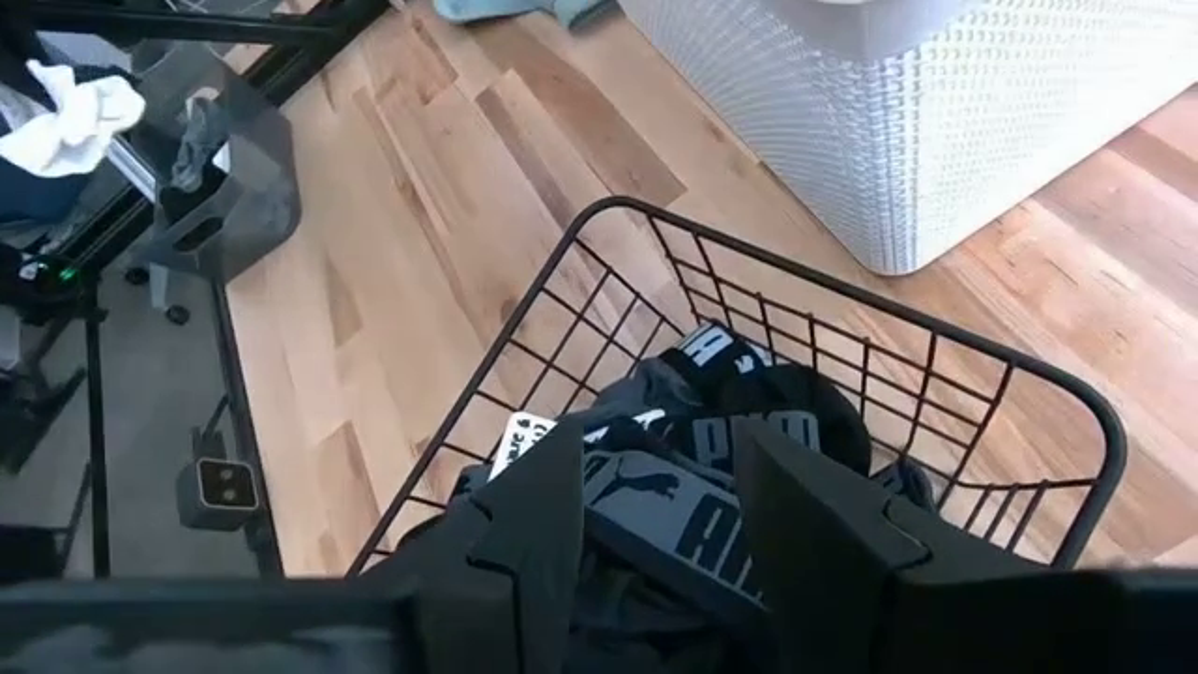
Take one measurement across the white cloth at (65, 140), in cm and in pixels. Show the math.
True size ≈ 7.4 cm
Endpoints: (53, 177), (86, 83)
Size in the image = √((86 - 53)² + (177 - 83)²) = 100 px
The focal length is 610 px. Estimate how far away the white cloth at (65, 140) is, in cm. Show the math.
Distance from the camera = focal length × true size / size in the image = 610 × 7.4 / 100 = 45.1 cm
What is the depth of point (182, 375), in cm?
209.7
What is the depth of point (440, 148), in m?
0.536
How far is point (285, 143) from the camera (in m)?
0.631
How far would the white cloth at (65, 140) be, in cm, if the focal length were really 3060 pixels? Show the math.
Distance from the camera = focal length × true size / size in the image = 3060 × 7.4 / 100 = 226.4 cm
